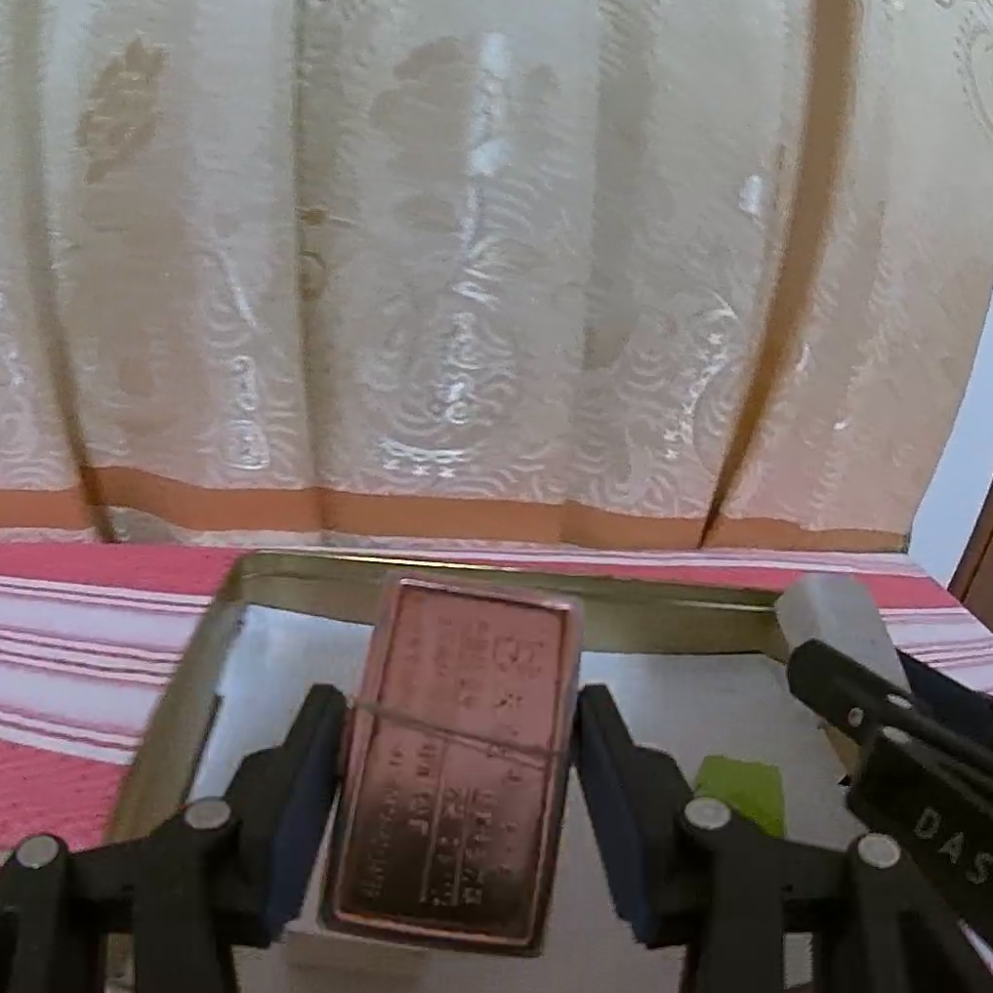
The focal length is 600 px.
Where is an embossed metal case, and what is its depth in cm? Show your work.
Location: (457, 762)
Endpoints: (347, 750), (566, 782)
Apparent span = √((566 − 347)² + (782 − 750)²) = 221 px
Actual span ≈ 4.0 cm
Depth = focal length × actual span / apparent span = 600 × 4.0 / 221 = 10.9 cm
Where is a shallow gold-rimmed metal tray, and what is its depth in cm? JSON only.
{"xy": [184, 693], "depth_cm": 19.2}
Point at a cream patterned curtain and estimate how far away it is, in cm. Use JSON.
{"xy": [379, 225], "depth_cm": 27.6}
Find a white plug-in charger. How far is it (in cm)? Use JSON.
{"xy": [833, 615], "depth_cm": 16.1}
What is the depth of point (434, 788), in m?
0.100
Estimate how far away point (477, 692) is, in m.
0.111
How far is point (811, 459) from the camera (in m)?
0.383
